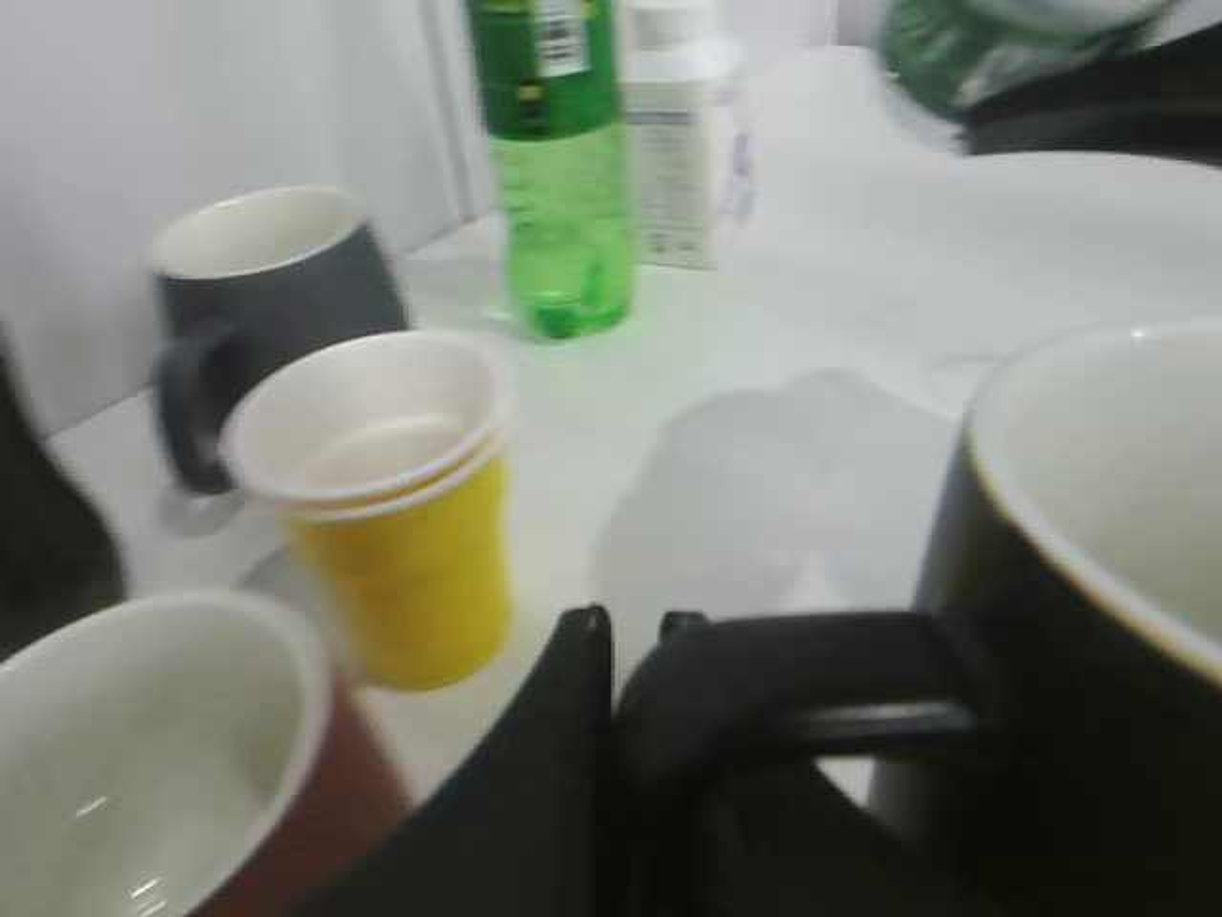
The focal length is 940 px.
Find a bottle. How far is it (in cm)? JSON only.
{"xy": [545, 52], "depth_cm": 34.8}
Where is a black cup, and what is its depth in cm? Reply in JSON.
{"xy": [273, 276], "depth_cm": 32.7}
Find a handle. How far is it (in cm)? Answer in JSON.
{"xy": [188, 411], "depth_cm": 31.4}
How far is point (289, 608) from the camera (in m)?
0.310
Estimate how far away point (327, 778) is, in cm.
16.2
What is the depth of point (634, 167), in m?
0.455
